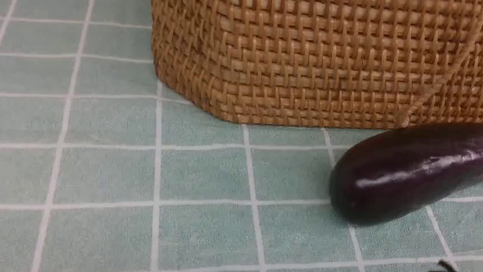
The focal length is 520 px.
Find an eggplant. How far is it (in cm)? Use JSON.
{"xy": [427, 168], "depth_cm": 25.9}
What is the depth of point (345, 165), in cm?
25.1
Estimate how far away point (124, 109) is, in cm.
30.0
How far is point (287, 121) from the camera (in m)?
0.301
